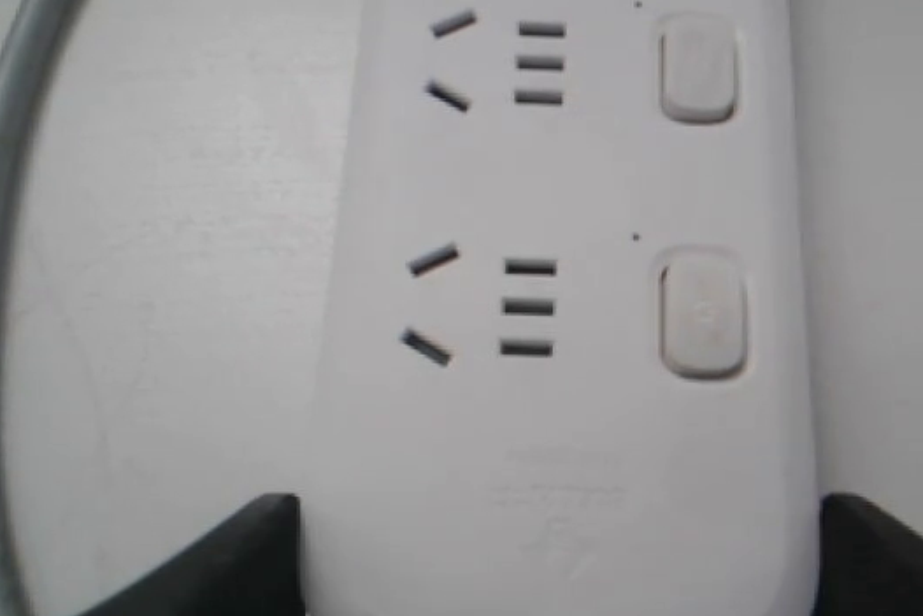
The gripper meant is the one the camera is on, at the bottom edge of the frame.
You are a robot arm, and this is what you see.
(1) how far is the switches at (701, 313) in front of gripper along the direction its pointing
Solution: 1.6 centimeters
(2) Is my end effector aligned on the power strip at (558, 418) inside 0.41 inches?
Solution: No
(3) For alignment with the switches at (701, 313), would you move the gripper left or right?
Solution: Right
